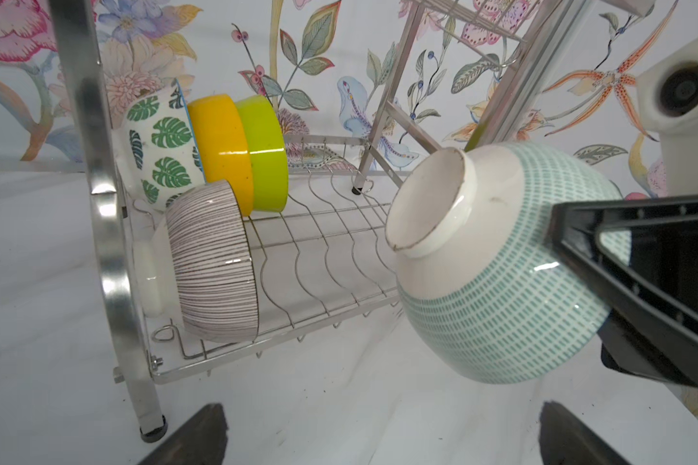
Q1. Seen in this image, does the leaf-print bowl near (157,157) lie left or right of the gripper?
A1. left

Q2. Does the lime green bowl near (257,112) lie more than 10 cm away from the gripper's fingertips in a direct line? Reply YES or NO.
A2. YES

